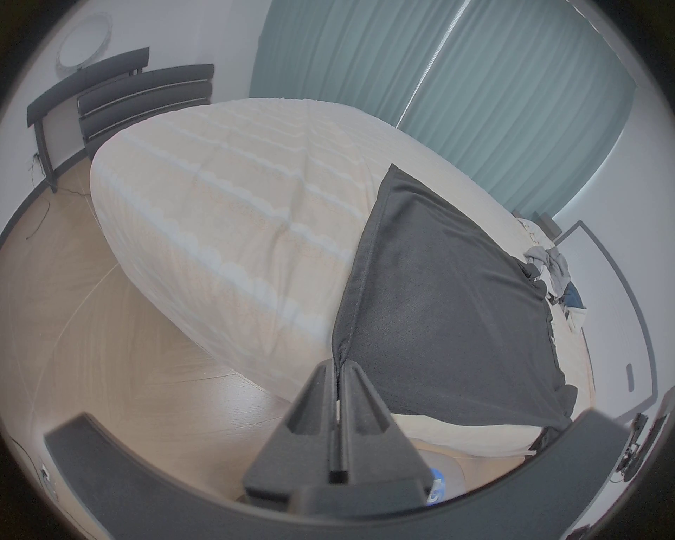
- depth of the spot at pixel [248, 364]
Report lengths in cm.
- 17.7 cm
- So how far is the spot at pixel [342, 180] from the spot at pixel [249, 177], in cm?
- 13.5 cm
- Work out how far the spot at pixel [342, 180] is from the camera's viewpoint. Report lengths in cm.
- 26.1 cm
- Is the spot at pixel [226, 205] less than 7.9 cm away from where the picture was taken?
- no
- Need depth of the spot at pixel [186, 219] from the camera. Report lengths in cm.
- 13.9 cm
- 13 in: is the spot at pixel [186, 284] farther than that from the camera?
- no
